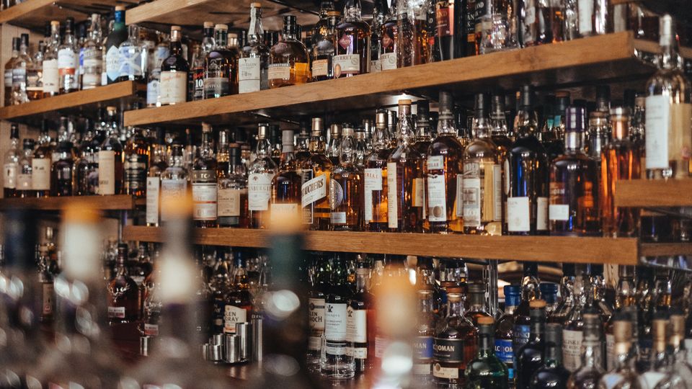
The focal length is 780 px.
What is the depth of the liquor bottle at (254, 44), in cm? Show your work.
Opposite edges: (253, 2), (253, 92)
Actual size ≈ 26.9 cm
Size in pixels = 92 - 2 = 90 px
Distance = focal length × actual size / size in pixels = 780 × 26.9 / 90 = 233.1 cm
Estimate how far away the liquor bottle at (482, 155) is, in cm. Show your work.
Opposite edges: (482, 93), (481, 234)
Actual size ≈ 31.2 cm
Size in pixels = √((482 - 481)² + (234 - 93)²) = 141 px
Distance = focal length × actual size / size in pixels = 780 × 31.2 / 141 = 172.6 cm
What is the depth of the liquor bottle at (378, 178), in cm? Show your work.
Opposite edges: (380, 109), (374, 231)
Actual size ≈ 30.9 cm
Size in pixels = √((380 - 374)² + (231 - 109)²) = 122 px
Distance = focal length × actual size / size in pixels = 780 × 30.9 / 122 = 197.6 cm
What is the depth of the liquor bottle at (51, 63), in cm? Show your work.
Opposite edges: (51, 21), (49, 96)
Actual size ≈ 30.9 cm
Size in pixels = √((51 - 49)² + (96 - 21)²) = 75 px
Distance = focal length × actual size / size in pixels = 780 × 30.9 / 75 = 321.4 cm
